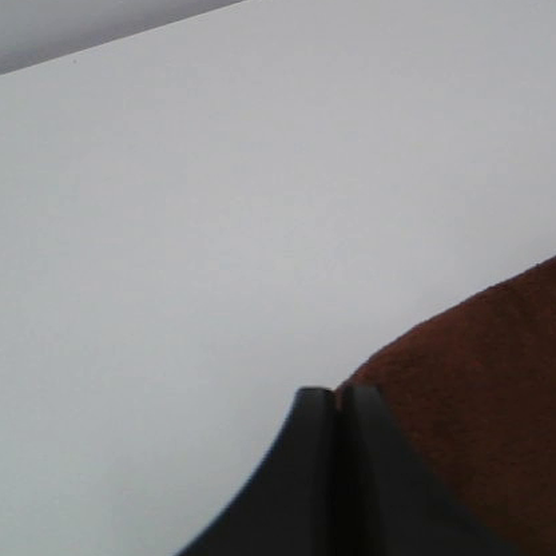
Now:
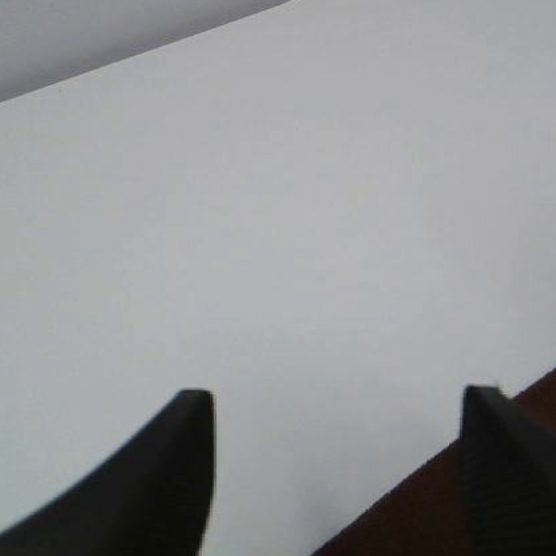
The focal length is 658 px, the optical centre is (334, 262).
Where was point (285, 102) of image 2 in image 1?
[288, 89]
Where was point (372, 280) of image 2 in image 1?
[361, 265]
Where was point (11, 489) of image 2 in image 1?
[41, 432]
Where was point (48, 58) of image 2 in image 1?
[61, 28]
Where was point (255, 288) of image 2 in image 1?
[257, 266]
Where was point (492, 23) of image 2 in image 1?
[487, 24]
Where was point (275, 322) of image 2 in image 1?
[274, 299]
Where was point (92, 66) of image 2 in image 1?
[103, 37]
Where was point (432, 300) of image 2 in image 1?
[413, 287]
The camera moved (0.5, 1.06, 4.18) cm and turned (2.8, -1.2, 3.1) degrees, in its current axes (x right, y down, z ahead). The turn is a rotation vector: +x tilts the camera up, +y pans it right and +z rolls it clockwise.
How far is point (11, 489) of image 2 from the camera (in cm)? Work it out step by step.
In image 1: (41, 432)
Lens distortion: small
Corrected for the turn = (41, 432) rotated by (-2.8, 1.2, -3.1) degrees = (64, 480)
Shift in x = 64 − 11 = 53 px
Pixels from centre = 64 − 334 = -270 px
Depth = (focal length × move right − pixels from centre × move ahead) / shift = (658 × 0.5 − (-270) × 4.18) / 53 = (329 − (-1128.6)) / 53 = 1457.6 / 53 = 27.5 cm
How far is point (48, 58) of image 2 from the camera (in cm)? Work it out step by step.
In image 1: (61, 28)
Lens distortion: small
Corrected for the turn = (61, 28) rotated by (-2.8, 1.2, -3.1) degrees = (70, 80)
Shift in x = 70 − 48 = 22 px
Pixels from centre = 70 − 334 = -264 px
Depth = (focal length × move right − pixels from centre × move ahead) / shift = (658 × 0.5 − (-264) × 4.18) / 22 = (329 − (-1103.52)) / 22 = 1432.52 / 22 = 65.1 cm
